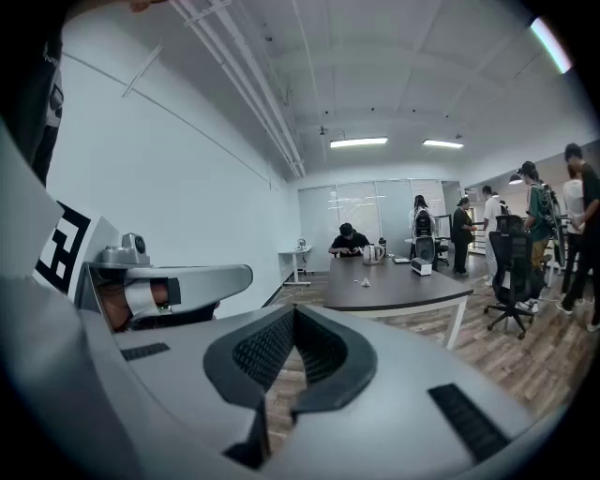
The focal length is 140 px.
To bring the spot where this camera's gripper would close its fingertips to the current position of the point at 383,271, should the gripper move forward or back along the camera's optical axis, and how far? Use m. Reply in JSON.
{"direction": "forward", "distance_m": 0.897}

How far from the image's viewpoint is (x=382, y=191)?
3547 mm

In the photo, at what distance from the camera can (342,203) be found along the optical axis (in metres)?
3.803

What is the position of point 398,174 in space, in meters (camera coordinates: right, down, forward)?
(2.936, -1.787, 3.413)

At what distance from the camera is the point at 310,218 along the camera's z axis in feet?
13.108

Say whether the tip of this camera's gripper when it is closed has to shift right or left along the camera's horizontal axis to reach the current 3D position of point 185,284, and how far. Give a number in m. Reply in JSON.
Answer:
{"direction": "left", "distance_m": 0.073}

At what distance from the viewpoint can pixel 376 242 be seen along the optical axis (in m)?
3.630

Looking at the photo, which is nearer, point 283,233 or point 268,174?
point 268,174

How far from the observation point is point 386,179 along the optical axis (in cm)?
349.8

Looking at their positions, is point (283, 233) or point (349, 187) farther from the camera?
point (349, 187)

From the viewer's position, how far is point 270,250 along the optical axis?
2.536m

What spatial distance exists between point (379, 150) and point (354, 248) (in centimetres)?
339.5

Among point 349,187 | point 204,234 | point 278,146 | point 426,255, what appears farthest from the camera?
point 349,187

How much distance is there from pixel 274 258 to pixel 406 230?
3.637 meters

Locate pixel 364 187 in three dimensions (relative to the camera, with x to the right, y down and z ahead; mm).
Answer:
(1872, -1365, 3666)

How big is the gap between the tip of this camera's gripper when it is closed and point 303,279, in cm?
340.9

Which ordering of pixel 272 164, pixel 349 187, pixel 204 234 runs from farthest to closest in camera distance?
1. pixel 349 187
2. pixel 272 164
3. pixel 204 234

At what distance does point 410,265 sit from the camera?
1.020 m

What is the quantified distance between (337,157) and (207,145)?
3.595m

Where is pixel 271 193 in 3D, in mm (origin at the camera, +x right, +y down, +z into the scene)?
(-538, -869, 2784)

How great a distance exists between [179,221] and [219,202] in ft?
1.782

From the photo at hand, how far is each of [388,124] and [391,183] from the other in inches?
62.93

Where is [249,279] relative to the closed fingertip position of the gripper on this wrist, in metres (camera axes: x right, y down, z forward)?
(-0.039, -0.011, 0.022)

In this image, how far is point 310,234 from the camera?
4.000 metres

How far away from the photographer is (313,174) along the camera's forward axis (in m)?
3.935

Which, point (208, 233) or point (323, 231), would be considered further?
point (323, 231)

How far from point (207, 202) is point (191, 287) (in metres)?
1.450
